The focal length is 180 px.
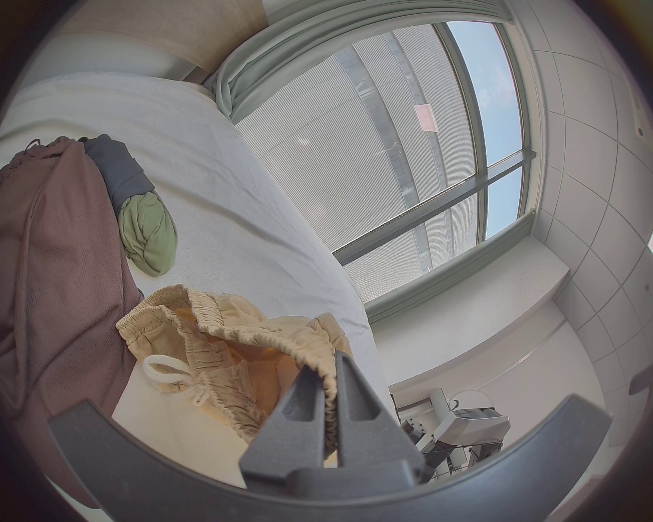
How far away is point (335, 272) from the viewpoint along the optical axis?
1.238 meters

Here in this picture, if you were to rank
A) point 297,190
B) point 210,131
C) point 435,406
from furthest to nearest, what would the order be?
1. point 435,406
2. point 297,190
3. point 210,131

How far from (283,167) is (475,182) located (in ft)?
5.581

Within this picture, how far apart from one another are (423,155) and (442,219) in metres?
0.637

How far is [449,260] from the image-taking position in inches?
68.28

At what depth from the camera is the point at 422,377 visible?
5.668 ft

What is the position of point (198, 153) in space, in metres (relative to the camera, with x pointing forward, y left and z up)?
(0.400, 0.380, 0.318)

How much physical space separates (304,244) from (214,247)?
0.607 m

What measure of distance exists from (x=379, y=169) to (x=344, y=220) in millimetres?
491

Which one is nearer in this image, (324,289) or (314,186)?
(324,289)

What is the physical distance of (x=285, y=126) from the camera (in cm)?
94.1

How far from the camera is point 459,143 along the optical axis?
1105 millimetres

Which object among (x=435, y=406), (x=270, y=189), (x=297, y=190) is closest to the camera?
(x=270, y=189)

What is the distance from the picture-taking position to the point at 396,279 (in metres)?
1.873

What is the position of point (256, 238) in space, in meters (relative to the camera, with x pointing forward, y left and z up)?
(0.518, 0.213, 0.069)

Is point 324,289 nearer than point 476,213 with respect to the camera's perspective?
Yes

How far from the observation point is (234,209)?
46.7 centimetres

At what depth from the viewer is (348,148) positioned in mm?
1091

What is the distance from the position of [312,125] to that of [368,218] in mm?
856

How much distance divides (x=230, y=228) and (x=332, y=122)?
102.6 cm

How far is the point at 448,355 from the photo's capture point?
1.532 metres

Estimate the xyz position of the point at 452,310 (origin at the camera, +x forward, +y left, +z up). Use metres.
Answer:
(1.770, -1.488, -0.590)

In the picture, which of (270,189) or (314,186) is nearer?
(270,189)
